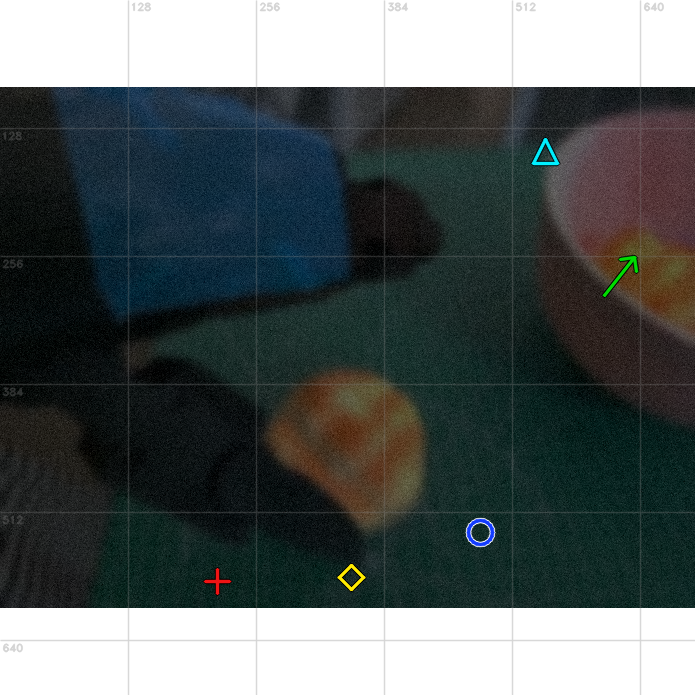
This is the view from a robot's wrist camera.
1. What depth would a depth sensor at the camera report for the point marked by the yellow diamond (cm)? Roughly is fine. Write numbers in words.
twenty centimetres
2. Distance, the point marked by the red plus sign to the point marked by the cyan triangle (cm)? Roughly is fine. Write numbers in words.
forty-seven centimetres
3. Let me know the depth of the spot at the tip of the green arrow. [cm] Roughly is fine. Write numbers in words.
twenty-three centimetres
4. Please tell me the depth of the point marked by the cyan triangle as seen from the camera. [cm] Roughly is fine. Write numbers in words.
forty-three centimetres
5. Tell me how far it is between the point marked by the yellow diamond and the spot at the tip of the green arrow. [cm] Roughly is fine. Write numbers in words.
twenty-three centimetres
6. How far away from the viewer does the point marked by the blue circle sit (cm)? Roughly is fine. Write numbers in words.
twenty-one centimetres
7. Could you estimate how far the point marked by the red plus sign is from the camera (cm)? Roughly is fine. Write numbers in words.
twenty centimetres
